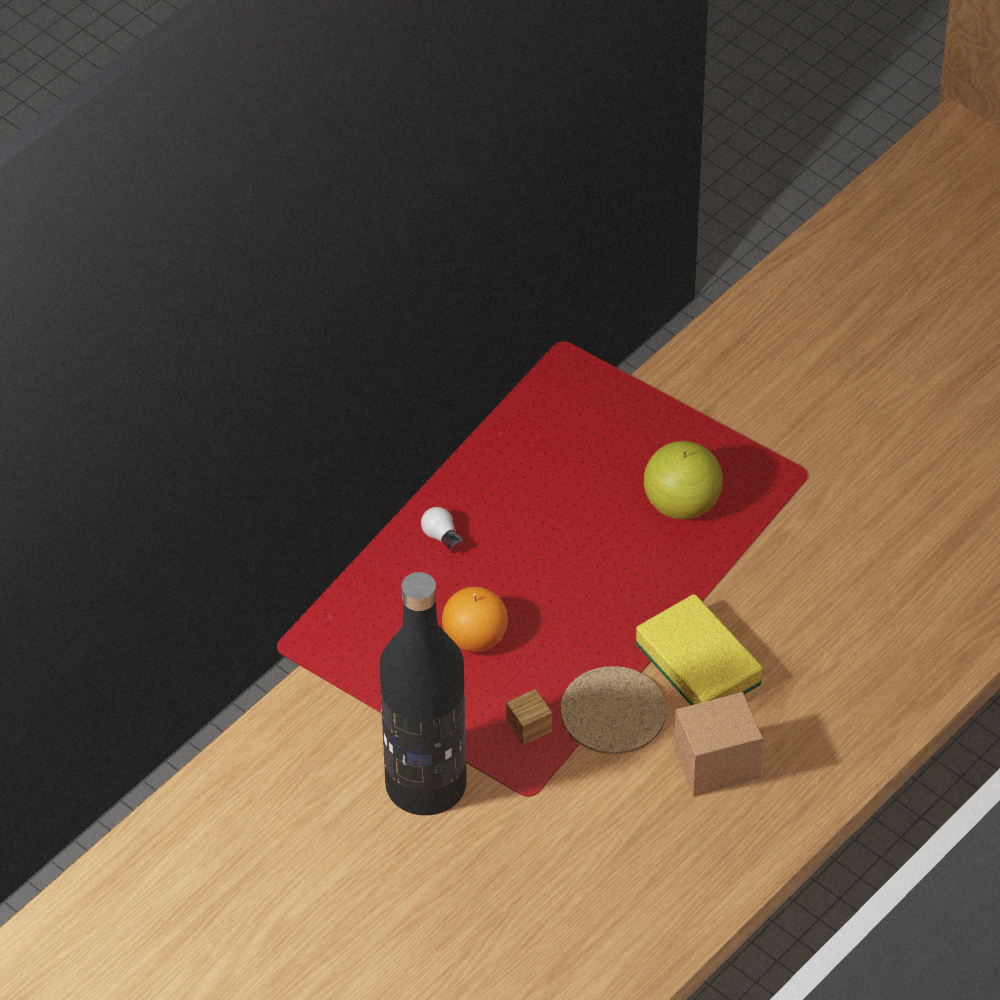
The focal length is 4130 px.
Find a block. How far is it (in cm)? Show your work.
Position in the image: (529, 716)
Edges: (519, 697), (538, 736)
Size in pixels = √((538 - 519)² + (736 - 697)²) = 43 px
Actual size ≈ 4.1 cm
Depth = focal length · actual size / size in pixels = 4130 · 4.1 / 43 = 393.8 cm
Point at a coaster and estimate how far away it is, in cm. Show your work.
Position in the image: (613, 710)
Edges: (561, 710), (665, 710)
Size in pixels = 665 - 561 = 104 px
Actual size ≈ 9.8 cm
Depth = focal length · actual size / size in pixels = 4130 · 9.8 / 104 = 389.2 cm
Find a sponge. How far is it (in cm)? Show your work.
Position in the image: (698, 652)
Edges: (670, 681), (727, 629)
Size in pixels = √((727 - 670)² + (681 - 629)²) = 77 px
Actual size ≈ 7.5 cm
Depth = focal length · actual size / size in pixels = 4130 · 7.5 / 77 = 402.3 cm
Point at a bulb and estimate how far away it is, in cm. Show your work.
Position in the image: (441, 528)
Edges: (426, 512), (461, 547)
Size in pixels = √((461 - 426)² + (547 - 512)²) = 49 px
Actual size ≈ 5.0 cm
Depth = focal length · actual size / size in pixels = 4130 · 5.0 / 49 = 421.4 cm
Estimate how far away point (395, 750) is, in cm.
376.4
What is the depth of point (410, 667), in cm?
367.0
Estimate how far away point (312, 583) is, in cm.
464.9
